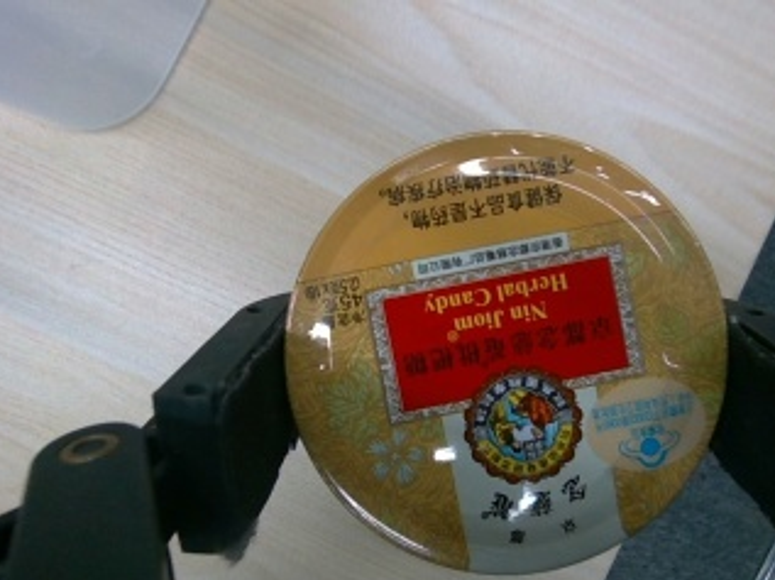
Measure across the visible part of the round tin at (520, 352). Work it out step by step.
Actual span ≈ 6.0 cm
Edges: (287, 352), (724, 352)
Span in the image = 724 - 287 = 437 px
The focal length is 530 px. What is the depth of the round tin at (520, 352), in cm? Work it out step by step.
Depth = focal length * actual span / span in the image = 530 * 6.0 / 437 = 7.3 cm
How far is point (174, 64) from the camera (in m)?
0.17
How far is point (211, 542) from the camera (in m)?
0.07
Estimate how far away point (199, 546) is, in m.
0.07
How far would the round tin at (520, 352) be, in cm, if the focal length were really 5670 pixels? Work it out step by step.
Depth = focal length * actual span / span in the image = 5670 * 6.0 / 437 = 77.8 cm
